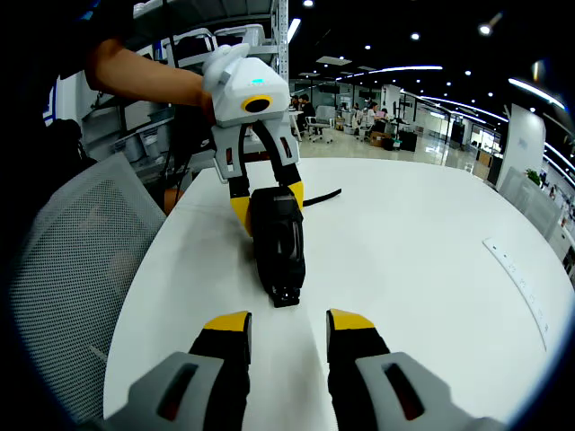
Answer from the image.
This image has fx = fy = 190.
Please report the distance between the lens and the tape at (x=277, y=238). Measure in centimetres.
16.0 centimetres
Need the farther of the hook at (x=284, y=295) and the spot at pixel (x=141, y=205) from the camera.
the spot at pixel (x=141, y=205)
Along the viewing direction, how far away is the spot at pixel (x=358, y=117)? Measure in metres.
4.311 metres
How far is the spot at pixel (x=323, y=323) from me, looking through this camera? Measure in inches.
6.0 inches
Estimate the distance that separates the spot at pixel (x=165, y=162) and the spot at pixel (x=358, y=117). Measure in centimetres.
491.7 centimetres
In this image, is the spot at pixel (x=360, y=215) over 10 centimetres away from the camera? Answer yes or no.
yes
